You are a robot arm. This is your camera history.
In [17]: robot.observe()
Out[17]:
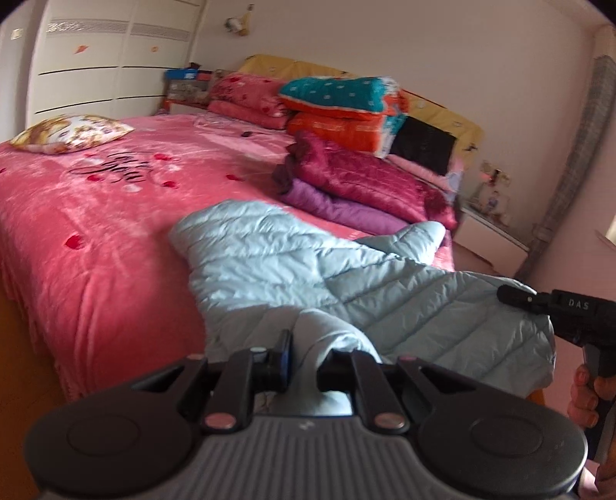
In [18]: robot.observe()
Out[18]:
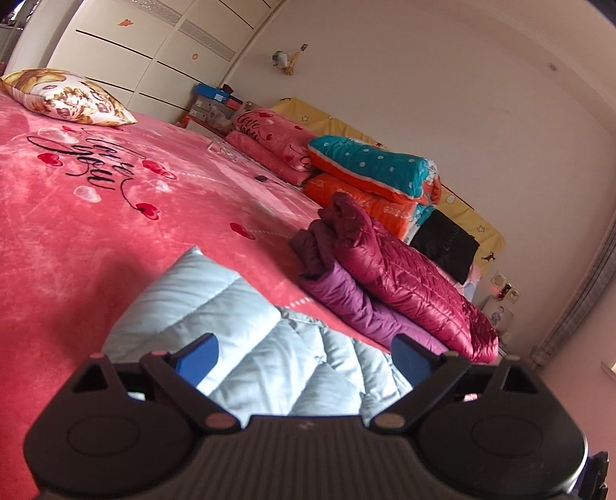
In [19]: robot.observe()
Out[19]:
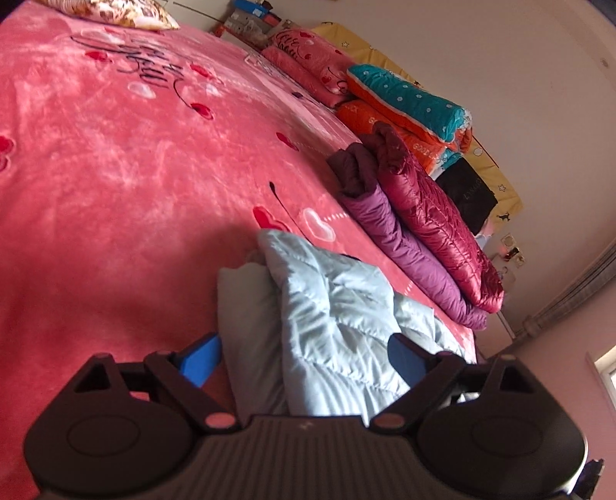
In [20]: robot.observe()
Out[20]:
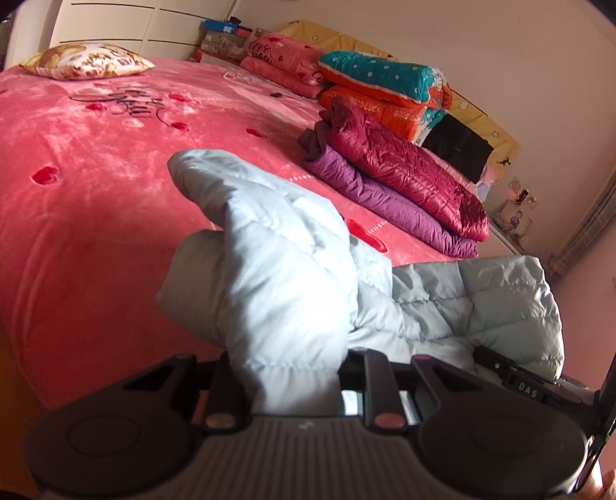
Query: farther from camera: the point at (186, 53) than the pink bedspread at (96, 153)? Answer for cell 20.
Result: Yes.
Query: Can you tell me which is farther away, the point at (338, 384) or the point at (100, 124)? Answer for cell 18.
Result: The point at (100, 124).
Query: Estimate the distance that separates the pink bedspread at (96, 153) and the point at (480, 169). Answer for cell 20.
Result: About 5.3 ft.
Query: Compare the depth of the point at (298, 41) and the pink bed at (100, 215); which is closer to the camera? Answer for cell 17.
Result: The pink bed at (100, 215).
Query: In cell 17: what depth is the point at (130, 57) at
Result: About 5.1 ft.
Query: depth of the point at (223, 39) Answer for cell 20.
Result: About 5.6 ft.
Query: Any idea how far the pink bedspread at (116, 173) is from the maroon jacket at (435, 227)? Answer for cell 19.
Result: About 1.6 ft.
